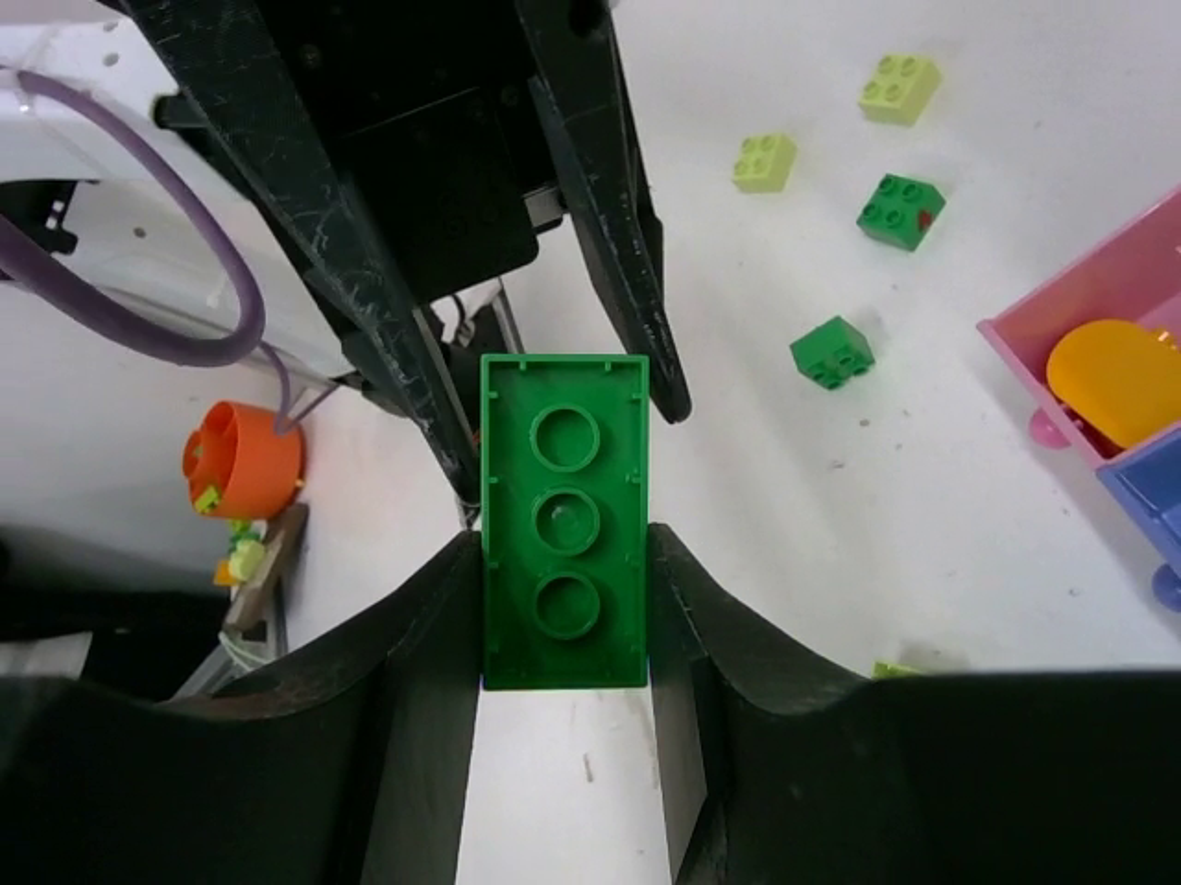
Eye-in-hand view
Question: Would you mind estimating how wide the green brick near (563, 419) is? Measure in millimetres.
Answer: 31 mm, roughly.

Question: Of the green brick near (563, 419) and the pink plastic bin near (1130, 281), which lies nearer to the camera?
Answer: The green brick, by the look of it.

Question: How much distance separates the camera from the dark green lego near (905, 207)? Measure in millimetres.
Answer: About 390 mm.

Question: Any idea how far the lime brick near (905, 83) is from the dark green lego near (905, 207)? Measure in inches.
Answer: About 3.2 in, straight-line.

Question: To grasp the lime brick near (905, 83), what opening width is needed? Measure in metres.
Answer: About 0.035 m, judging by the image.

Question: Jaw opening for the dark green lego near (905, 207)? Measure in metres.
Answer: It's about 0.035 m across.

